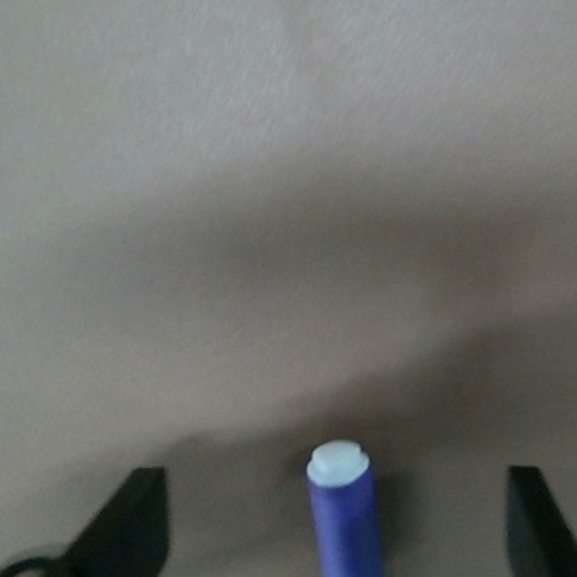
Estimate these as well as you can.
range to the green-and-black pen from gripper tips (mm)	not in frame
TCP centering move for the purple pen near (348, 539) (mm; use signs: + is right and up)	+3, -5
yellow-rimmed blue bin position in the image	yellow-rimmed blue bin not visible
